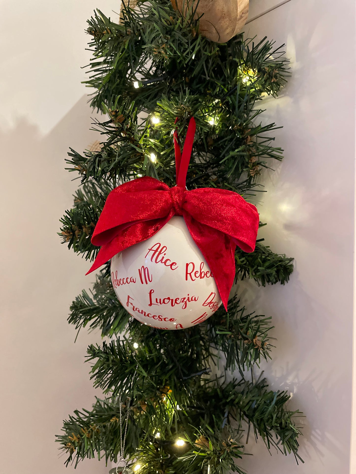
Does the bow tail at x=215, y=253 appear closer to the camera than the pine branch at x=263, y=266 in this picture?
Answer: yes
Report the point-to-point distance between the pine branch at x=263, y=266 and the bow tail at x=215, y=253.
Answer: About 3.5 in apart.
How far away does the white christmas bauble sit from the point where this was shot?
Answer: Approximately 13.2 in.
What is the depth value of the surface at x=178, y=25?
Answer: 15.0 in from the camera.
